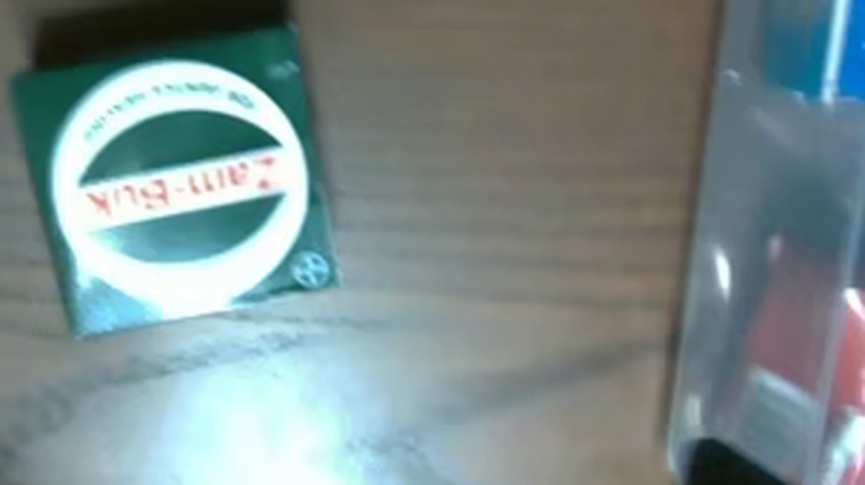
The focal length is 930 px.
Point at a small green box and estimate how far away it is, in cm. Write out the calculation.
Location: (169, 144)
Opposite edges: (40, 207), (318, 154)
Apparent size = sqrt((318 - 40)**2 + (207 - 154)**2) = 283 px
Physical size ~ 6.0 cm
Depth = focal length * physical size / apparent size = 930 * 6.0 / 283 = 19.7 cm
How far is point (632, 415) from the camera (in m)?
0.262
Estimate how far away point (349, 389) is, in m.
0.251
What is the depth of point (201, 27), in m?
0.223
